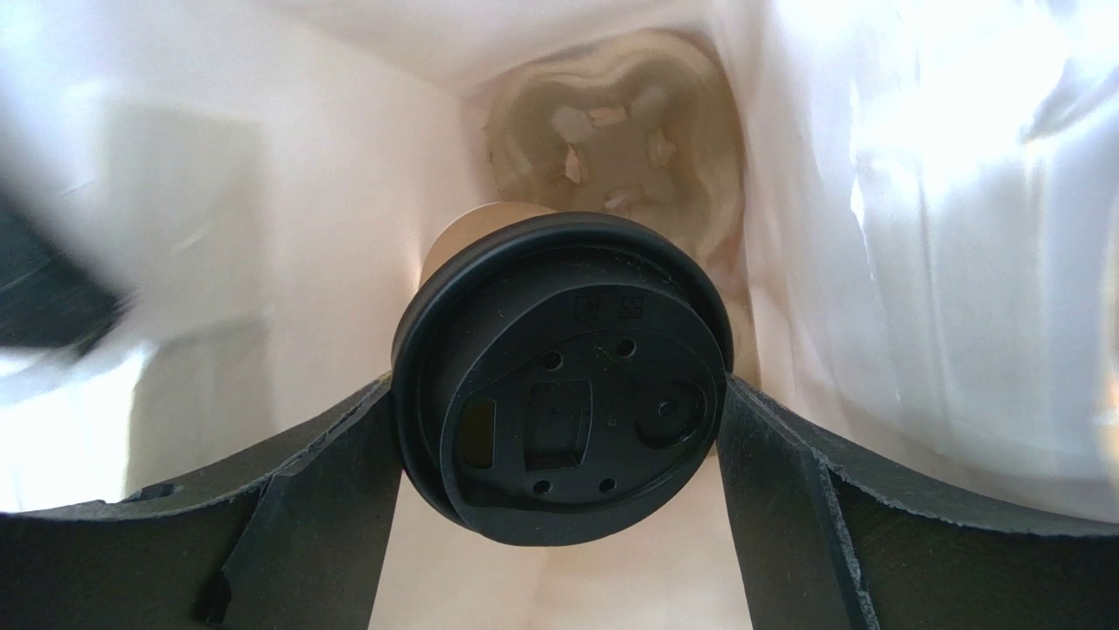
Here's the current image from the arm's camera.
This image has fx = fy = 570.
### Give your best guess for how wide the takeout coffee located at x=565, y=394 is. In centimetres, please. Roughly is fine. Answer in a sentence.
I'd say 8 centimeters.

